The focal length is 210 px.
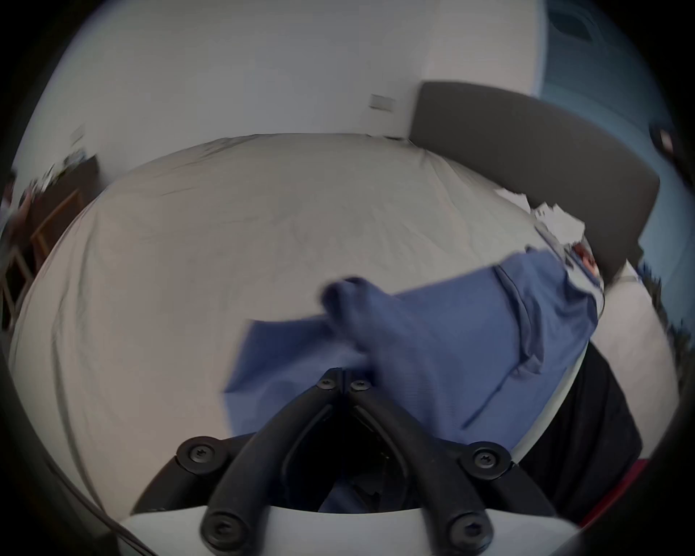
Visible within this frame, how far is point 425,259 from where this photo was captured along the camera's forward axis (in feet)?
0.824

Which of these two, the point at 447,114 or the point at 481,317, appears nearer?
the point at 481,317

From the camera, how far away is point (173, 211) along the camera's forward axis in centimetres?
28.8

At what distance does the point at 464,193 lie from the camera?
49.6cm

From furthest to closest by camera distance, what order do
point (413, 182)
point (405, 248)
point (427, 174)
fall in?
1. point (427, 174)
2. point (413, 182)
3. point (405, 248)

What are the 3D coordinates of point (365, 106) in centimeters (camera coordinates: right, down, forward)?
(11.3, -112.6, 103.1)

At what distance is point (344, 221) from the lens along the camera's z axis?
0.294 meters

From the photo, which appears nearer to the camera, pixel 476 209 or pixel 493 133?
pixel 476 209

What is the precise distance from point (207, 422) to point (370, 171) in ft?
1.889

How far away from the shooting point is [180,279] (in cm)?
18.3

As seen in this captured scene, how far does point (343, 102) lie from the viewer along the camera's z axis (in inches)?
38.58

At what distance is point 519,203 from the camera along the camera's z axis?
0.586 m

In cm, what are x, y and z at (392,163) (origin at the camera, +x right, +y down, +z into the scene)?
(14.6, -37.9, 60.1)

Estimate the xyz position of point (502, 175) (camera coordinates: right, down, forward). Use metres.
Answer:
(0.717, -0.481, 0.699)

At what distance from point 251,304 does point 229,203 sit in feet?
0.780

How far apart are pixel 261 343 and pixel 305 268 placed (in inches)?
3.74

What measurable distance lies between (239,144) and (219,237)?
2.774 ft

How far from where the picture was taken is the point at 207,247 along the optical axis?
0.225 meters

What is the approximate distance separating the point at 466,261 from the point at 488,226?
0.184m

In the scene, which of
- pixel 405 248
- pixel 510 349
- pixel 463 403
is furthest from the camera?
pixel 405 248

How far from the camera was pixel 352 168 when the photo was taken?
1.637 ft

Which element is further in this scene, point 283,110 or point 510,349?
point 283,110

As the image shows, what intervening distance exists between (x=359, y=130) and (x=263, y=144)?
29.68 inches
